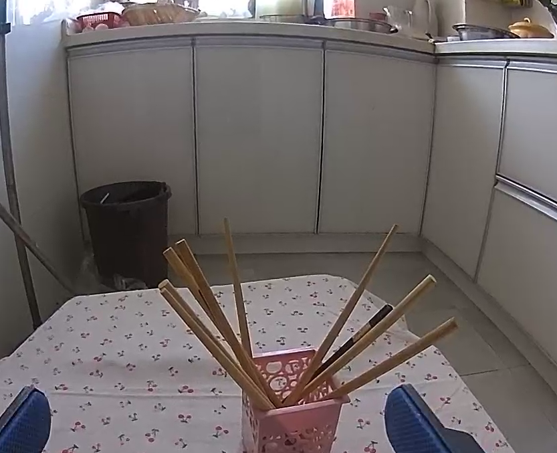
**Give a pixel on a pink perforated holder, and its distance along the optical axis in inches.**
x=291, y=422, 11.6 inches

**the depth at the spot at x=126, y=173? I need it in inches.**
approx. 49.4 inches

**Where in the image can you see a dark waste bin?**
x=128, y=231

